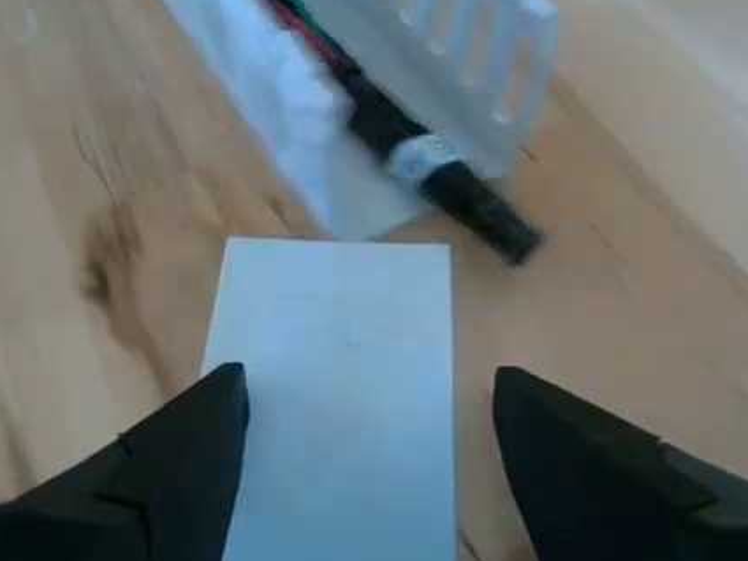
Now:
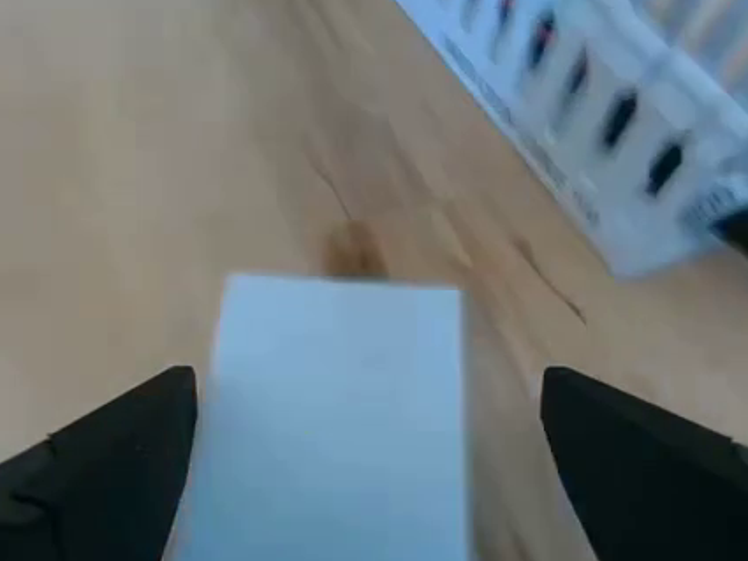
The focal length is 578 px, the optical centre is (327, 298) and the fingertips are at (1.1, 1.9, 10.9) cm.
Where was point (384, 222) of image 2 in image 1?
[143, 198]
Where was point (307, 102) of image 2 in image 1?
[77, 90]
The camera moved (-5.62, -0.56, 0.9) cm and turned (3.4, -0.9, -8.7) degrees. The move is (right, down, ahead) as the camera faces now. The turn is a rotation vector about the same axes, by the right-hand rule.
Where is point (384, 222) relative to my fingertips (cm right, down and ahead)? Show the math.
Match in image 1: (143, 198)
Lens distortion: small
Without the rotation = (143, 198) rotated by (-3.4, 0.9, 8.7) degrees = (169, 208)
Shift in x = 169 - 384 = -215 px
Pixels from centre = 169 - 327 = -158 px
Depth = (focal length * move right - pixels from centre * move ahead) / shift = (578 * (-5.62) - (-158) * 0.9) / (-215) = (-3248.36 - (-142.2)) / (-215) = -3106.16 / (-215) = 14.4 cm
Right of the camera = (x - centre x) * depth / focal length = (384 - 327) * 14.4 / 578 = 1.4 cm
Down from the camera = (y - centre y) * depth / focal length = (222 - 298) * 14.4 / 578 = -1.9 cm
From the fingertips = (right, down, depth) - fingertips = (1.4, -1.9, 14.4) - (1.1, 1.9, 10.9) = (0.3, -3.8, 3.5) cm
Between the fingers? no
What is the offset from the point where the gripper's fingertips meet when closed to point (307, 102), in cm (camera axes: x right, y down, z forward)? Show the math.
Match in image 1: (77, 90)
Lens distortion: small
Without the rotation = (77, 90) rotated by (-3.4, 0.9, 8.7) degrees = (124, 96)
Shift in x = 124 - 307 = -183 px
Pixels from centre = 124 - 327 = -203 px
Depth = (focal length * move right - pixels from centre * move ahead) / shift = (578 * (-5.62) - (-203) * 0.9) / (-183) = (-3248.36 - (-182.7)) / (-183) = -3065.66 / (-183) = 16.8 cm
Right of the camera = (x - centre x) * depth / focal length = (307 - 327) * 16.8 / 578 = -0.6 cm
Down from the camera = (y - centre y) * depth / focal length = (102 - 298) * 16.8 / 578 = -5.7 cm
From the fingertips = (right, down, depth) - fingertips = (-0.6, -5.7, 16.8) - (1.1, 1.9, 10.9) = (-1.7, -7.6, 5.9) cm
Between the fingers? no
